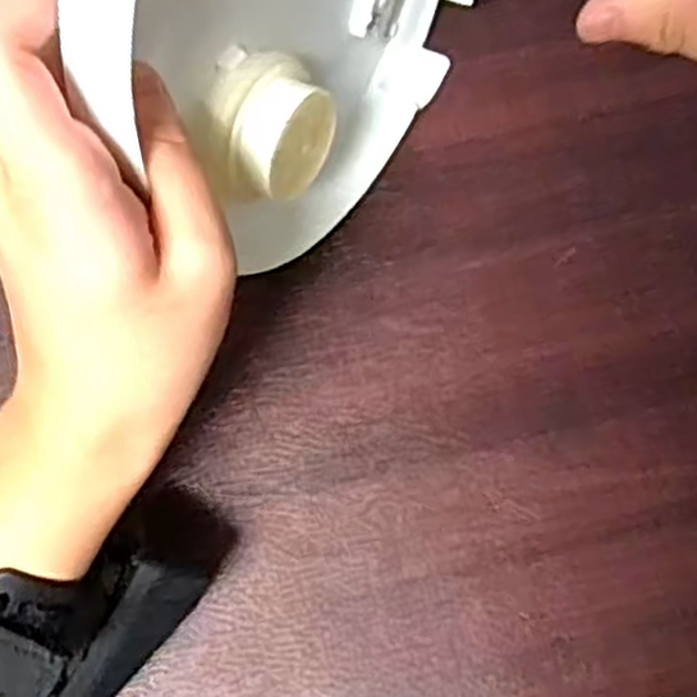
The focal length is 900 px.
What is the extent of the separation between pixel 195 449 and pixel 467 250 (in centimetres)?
14.0

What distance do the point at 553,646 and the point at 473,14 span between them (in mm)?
265

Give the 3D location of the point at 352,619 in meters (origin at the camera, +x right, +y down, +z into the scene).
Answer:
(0.001, 0.103, 0.348)

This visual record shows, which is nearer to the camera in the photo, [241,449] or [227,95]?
[227,95]

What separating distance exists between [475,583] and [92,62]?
23.5 centimetres

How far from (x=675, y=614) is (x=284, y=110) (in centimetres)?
23.9

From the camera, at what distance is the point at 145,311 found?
23.8 centimetres

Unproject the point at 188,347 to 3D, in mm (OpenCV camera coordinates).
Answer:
(-45, -1, 251)

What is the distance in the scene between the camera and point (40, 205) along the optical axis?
219 mm

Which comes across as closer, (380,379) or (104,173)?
(104,173)

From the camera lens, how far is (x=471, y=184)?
1.272 feet

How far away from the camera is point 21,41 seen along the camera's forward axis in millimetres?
209

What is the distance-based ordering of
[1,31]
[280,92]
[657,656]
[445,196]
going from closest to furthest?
[1,31]
[280,92]
[657,656]
[445,196]

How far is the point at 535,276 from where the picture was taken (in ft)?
1.241

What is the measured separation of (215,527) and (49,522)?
3.98 inches

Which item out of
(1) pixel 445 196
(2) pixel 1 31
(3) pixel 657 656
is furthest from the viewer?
(1) pixel 445 196

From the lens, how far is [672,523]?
35.5 centimetres

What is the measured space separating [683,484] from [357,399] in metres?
0.134

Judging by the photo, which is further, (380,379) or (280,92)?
(380,379)

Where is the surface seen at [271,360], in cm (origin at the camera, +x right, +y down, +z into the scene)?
(-3.2, 0.4, 37.2)

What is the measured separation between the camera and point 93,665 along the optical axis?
30.9cm

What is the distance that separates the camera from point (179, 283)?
0.240 meters

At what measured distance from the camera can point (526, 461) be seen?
14.28 inches
